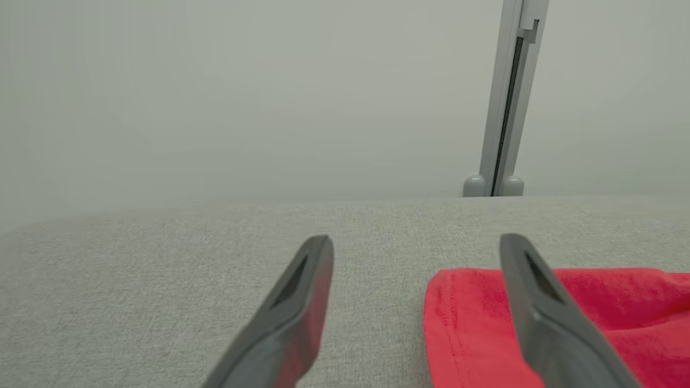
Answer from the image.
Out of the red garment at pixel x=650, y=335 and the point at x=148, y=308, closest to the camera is the red garment at pixel x=650, y=335.
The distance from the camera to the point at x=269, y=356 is 7.3 cm.
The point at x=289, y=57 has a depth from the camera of 66.6 cm.
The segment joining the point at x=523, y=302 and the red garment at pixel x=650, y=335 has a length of 16.5 cm.
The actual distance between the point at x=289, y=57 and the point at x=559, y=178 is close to 51.8 cm.
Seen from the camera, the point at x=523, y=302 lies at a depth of 8.0 cm.
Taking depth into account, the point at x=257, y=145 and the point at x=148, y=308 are 46.9 cm apart.
